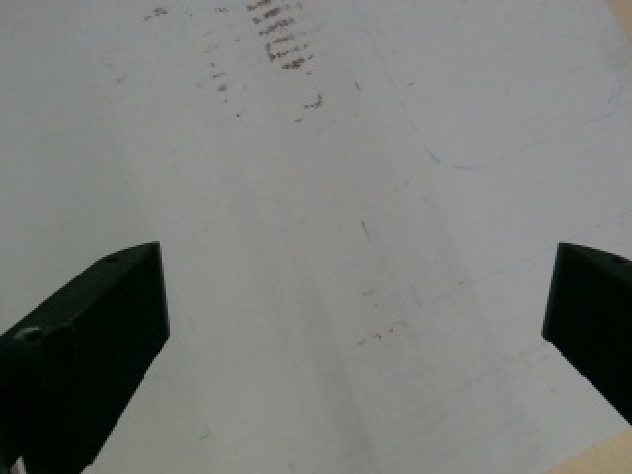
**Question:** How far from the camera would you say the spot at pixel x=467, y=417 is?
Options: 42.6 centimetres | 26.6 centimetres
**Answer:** 26.6 centimetres

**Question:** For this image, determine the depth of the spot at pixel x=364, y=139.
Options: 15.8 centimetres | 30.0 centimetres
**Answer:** 30.0 centimetres

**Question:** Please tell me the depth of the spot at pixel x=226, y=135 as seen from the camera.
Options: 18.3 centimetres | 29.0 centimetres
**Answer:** 29.0 centimetres

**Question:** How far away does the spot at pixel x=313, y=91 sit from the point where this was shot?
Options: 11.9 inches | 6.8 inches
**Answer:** 11.9 inches

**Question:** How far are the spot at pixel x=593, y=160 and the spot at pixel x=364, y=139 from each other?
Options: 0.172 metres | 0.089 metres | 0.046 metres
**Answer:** 0.172 metres

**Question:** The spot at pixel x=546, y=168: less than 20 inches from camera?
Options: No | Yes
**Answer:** Yes

